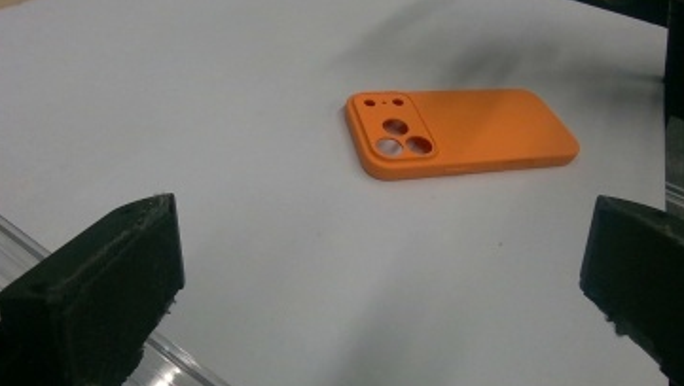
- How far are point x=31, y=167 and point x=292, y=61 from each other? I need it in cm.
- approximately 18.7 centimeters
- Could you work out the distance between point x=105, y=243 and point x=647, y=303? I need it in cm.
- approximately 9.2 centimeters
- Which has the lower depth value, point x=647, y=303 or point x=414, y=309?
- point x=647, y=303
